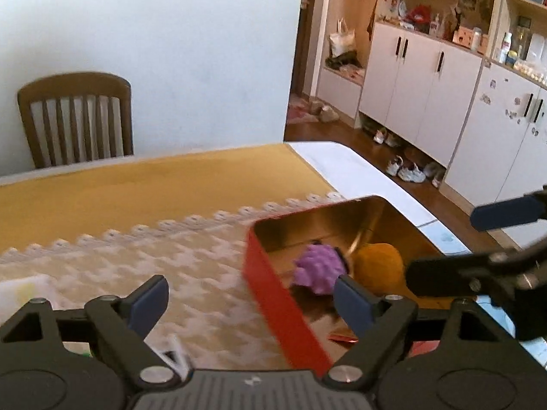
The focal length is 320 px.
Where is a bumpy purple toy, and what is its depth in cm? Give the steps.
Location: (320, 265)
Edge pixels: (306, 286), (334, 248)
Apparent size = sqrt((334 - 306)**2 + (286 - 248)**2) = 47 px
True size ~ 4.6 cm
Distance from the camera = focal length * true size / apparent size = 320 * 4.6 / 47 = 31.3 cm
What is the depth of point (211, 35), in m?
1.060
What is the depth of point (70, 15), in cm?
80.3
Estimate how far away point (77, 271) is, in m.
0.314
